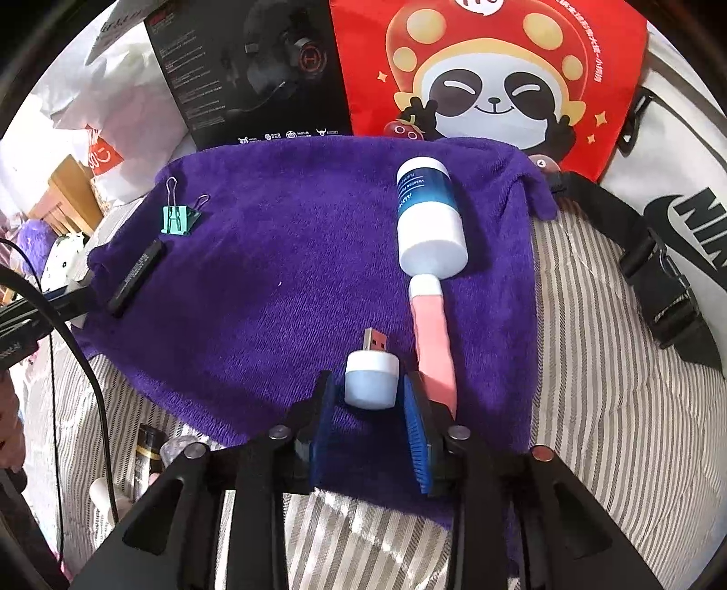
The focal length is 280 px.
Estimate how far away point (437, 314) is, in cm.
13.2
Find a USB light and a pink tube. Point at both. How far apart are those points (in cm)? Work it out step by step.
USB light: pixel (370, 379), depth: about 11.0 cm
Pink tube: pixel (433, 344), depth: about 12.4 cm
Gap across the image: about 3.1 cm
Depth gap = 12.4 - 11.0 = 1.4 cm
Distance = sqrt(gap across the image^2 + depth gap^2) = sqrt(3.1^2 + 1.4^2) = 3.4 cm
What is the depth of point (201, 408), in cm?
10.0
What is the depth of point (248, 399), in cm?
13.3
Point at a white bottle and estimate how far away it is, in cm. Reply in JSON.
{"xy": [430, 218], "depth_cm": 13.1}
